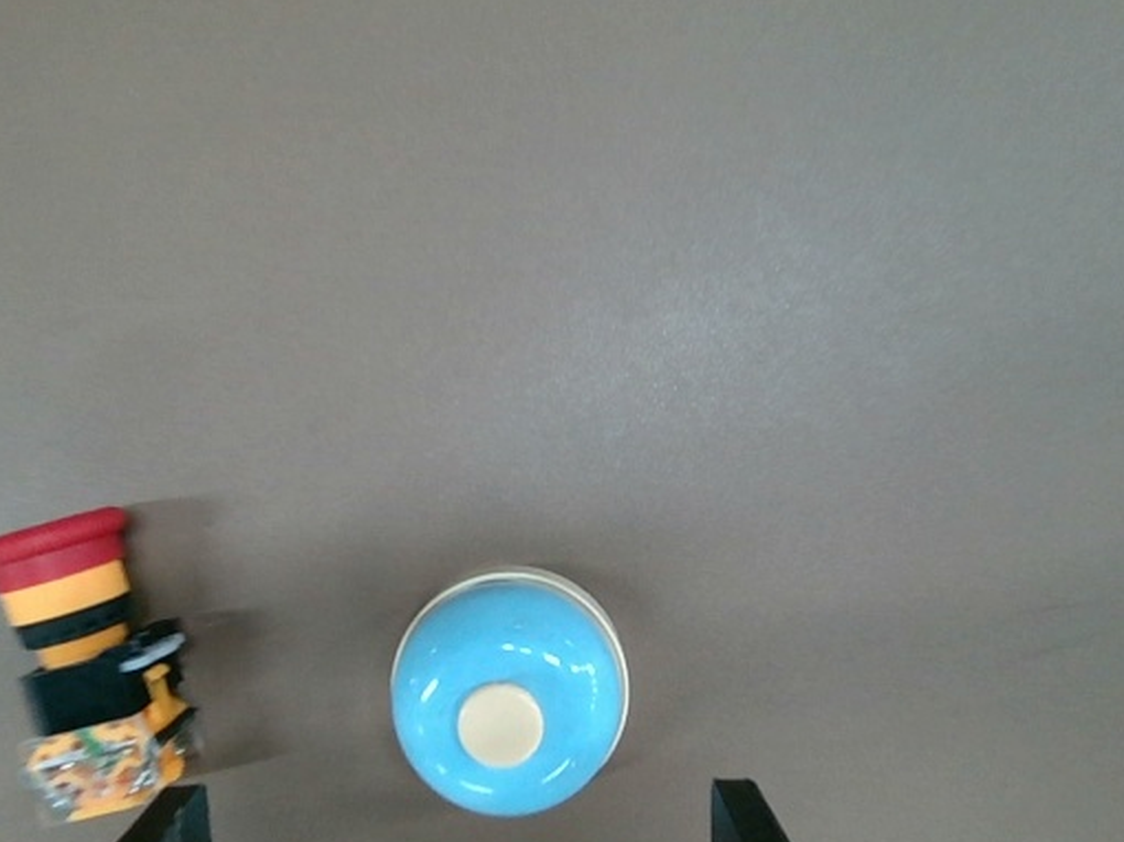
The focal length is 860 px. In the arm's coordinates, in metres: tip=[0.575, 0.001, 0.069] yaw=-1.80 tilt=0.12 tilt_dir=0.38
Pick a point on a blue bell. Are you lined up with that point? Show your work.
Blue bell: at (512, 693)
Going straight down, the gripper lands at: (478, 743)
Offset right in the picture ~ 0.008 m
Offset up in the picture ~ 0.011 m
Picture right, in the arm's axes = (cos(yaw), sin(yaw)) = (cos(-1.80), sin(-1.80)) = (-0.227, -0.974)
Picture up, in the arm's axes = (-sin(yaw), cos(yaw)) = (0.974, -0.227)
Move = offset right * picture right + offset up * picture up = 0.008 * (-0.227, -0.974) + 0.011 * (0.974, -0.227) = (0.009, -0.010) m
Target = tip + move = (0.575, 0.001) + (0.009, -0.010) = (0.584, -0.009) m
Length of the move = sqrt(0.009**2 + (-0.010)**2) = 0.013 m
Lined up (within 0.02 m)? 0.013 < 0.02, so yes
